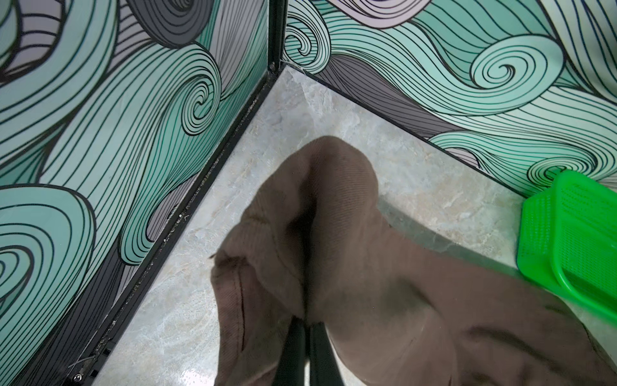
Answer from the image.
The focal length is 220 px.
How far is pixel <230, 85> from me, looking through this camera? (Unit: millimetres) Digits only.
445
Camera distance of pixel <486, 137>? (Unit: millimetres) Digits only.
512
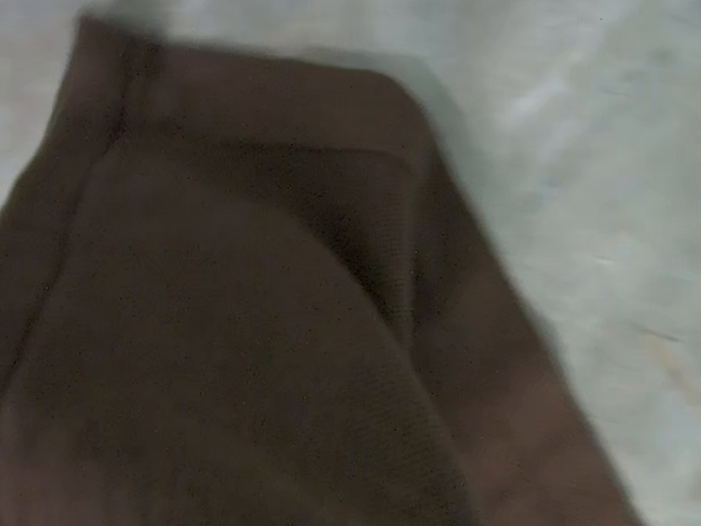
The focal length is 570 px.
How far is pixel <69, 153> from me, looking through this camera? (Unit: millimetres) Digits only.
178
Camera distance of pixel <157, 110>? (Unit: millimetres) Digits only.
181
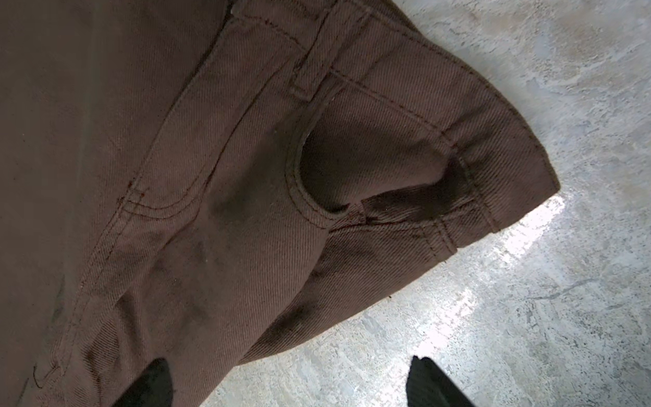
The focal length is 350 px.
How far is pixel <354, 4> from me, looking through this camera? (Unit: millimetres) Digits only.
174
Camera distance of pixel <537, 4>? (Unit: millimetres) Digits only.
172
